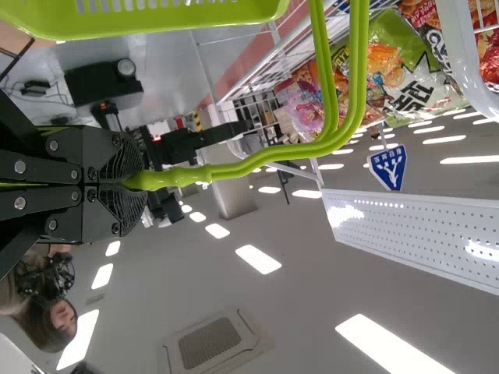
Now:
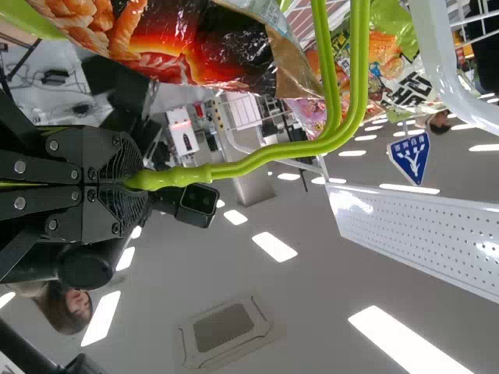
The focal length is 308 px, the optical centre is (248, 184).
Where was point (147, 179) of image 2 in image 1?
moved
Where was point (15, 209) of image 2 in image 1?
on the gripper
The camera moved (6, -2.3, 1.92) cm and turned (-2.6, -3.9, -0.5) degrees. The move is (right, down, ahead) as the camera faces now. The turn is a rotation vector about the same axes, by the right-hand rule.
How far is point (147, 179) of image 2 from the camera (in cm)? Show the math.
Same point in image 1: it moved, so can't triangulate
Depth ≈ 18.5 cm
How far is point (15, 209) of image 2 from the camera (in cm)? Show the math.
Same point in image 1: it moves with the camera, so can't triangulate
Depth ≈ 10.9 cm
